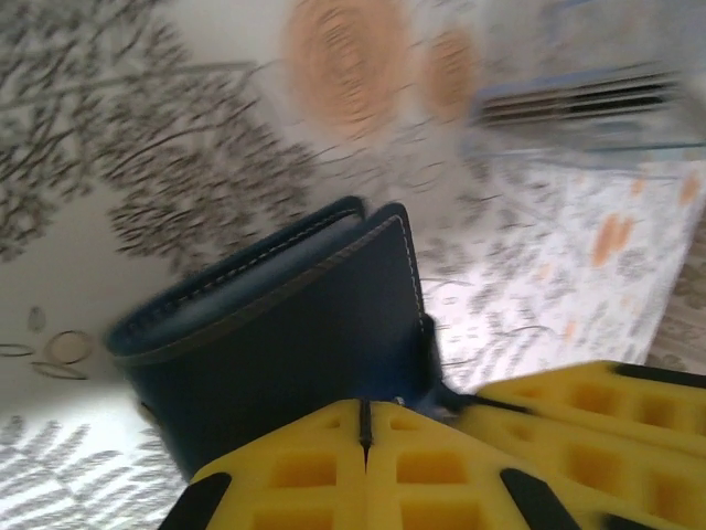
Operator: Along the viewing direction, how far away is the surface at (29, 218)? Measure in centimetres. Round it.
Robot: about 7 centimetres
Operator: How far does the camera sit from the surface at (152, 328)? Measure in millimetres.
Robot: about 87 millimetres
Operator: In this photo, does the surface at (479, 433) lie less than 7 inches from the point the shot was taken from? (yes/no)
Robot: yes
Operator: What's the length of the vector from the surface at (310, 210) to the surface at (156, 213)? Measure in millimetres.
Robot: about 40 millimetres
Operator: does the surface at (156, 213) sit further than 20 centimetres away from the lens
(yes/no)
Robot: no
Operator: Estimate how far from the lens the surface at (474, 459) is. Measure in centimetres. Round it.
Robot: about 7 centimetres
